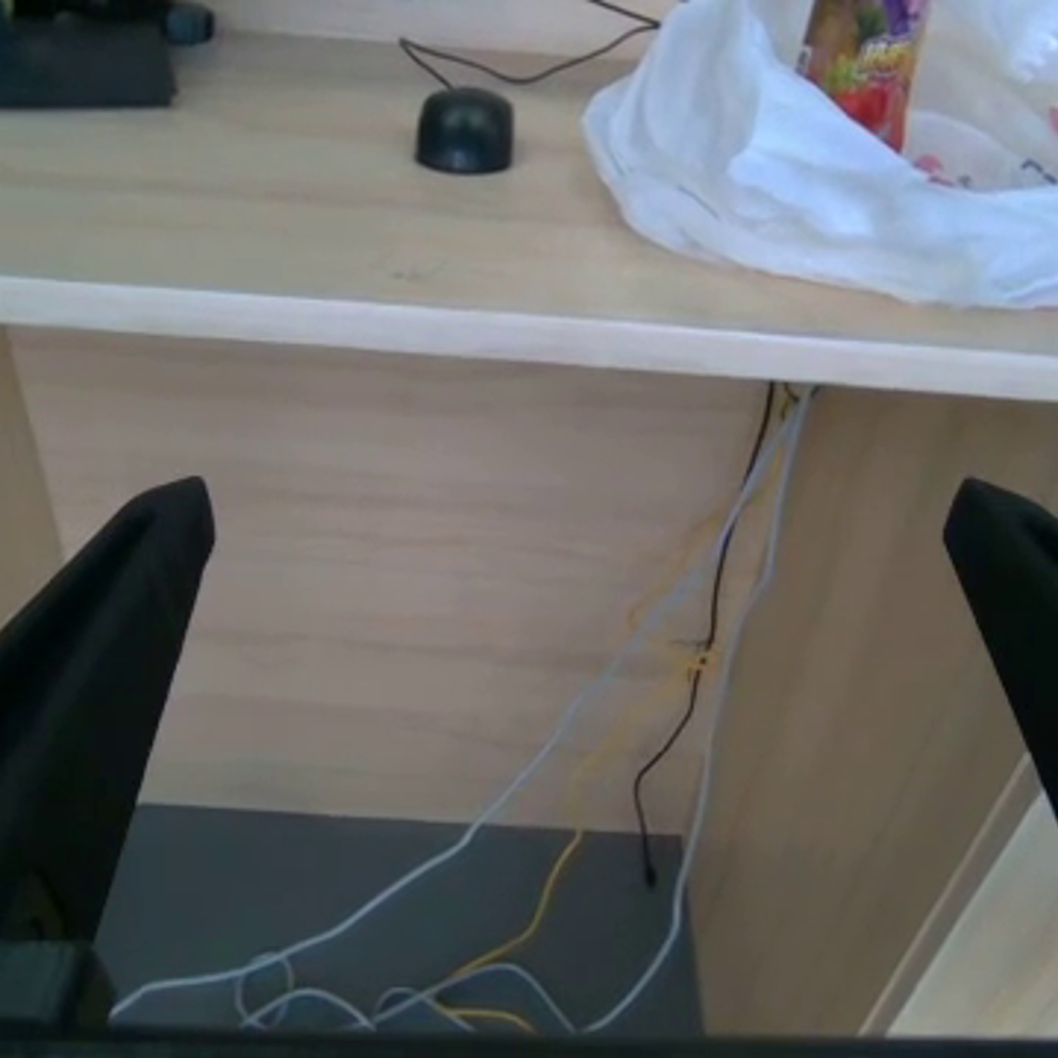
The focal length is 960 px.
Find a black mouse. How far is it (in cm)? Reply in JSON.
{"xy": [468, 127], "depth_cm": 48.0}
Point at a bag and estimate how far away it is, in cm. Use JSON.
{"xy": [1041, 204], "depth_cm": 32.8}
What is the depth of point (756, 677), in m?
0.97
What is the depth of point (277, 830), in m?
1.22
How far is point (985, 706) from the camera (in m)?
0.55
